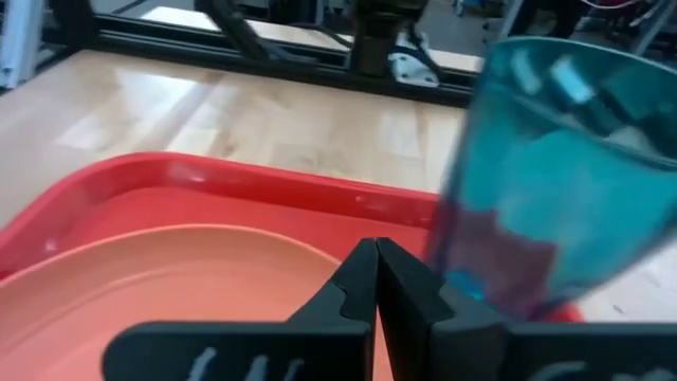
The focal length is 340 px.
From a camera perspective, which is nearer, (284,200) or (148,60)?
(284,200)

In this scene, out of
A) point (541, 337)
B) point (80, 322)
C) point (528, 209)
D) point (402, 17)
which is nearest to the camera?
point (541, 337)

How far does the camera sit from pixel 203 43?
0.431 m

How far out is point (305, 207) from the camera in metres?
0.264

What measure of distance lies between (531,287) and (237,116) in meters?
0.300

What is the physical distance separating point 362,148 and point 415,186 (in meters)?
0.066

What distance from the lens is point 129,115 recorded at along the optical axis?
32.9 cm

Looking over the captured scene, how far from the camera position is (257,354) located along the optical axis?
0.117 feet

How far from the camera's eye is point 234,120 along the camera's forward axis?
0.344 m

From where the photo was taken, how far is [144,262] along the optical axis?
0.190 meters

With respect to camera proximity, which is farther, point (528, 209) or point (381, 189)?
point (381, 189)

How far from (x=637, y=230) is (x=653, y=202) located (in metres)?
0.012

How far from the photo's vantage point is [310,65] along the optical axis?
40.7cm

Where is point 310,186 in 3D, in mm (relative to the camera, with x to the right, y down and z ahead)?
(-23, -4, 258)

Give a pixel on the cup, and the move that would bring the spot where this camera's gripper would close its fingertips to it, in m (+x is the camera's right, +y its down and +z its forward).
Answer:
(550,170), offset (0.053, -0.025, -0.006)

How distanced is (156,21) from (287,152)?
30.8 cm

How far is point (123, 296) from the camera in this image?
181 mm

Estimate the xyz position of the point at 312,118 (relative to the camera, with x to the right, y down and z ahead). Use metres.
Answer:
(-0.030, -0.078, 0.362)
